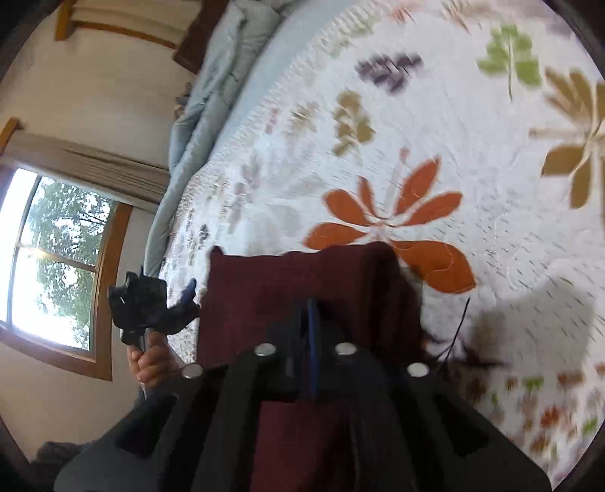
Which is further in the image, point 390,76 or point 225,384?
point 390,76

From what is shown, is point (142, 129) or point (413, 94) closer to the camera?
point (413, 94)

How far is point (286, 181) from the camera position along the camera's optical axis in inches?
12.08

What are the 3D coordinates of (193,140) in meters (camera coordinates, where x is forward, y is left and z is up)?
(0.961, 0.539, 0.527)

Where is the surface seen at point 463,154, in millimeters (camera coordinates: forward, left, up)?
(118, -106, 62)

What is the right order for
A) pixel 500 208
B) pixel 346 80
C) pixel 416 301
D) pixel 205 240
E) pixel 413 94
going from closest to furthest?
1. pixel 500 208
2. pixel 416 301
3. pixel 413 94
4. pixel 346 80
5. pixel 205 240

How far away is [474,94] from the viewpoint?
0.354ft

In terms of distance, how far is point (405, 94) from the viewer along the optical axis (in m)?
0.17

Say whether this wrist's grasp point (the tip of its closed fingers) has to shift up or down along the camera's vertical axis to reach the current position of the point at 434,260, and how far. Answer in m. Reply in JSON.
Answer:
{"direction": "up", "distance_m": 0.029}

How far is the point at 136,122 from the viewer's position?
1506 mm

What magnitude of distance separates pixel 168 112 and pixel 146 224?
1187 millimetres

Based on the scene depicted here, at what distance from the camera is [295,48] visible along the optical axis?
499 millimetres

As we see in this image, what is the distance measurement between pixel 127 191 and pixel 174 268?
106.5cm

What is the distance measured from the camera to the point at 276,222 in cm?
30.3

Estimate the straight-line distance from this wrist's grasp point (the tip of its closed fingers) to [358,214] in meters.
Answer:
0.10

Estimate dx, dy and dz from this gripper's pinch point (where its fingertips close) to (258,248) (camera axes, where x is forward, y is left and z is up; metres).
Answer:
(0.199, 0.065, 0.037)

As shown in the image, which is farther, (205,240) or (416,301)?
(205,240)

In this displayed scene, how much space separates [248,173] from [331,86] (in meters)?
0.26

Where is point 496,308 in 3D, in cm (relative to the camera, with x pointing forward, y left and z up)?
(8.9, -10.3, -3.2)

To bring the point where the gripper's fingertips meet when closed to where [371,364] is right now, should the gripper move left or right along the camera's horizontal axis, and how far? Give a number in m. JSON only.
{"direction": "right", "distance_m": 0.022}

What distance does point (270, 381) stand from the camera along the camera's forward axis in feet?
0.23

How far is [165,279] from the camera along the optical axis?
0.97 m

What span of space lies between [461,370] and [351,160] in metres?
0.20

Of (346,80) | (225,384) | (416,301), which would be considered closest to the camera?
(225,384)

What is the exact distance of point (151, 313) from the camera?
31.2 centimetres

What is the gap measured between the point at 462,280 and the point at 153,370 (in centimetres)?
39.0

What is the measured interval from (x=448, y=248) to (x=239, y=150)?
0.62 meters
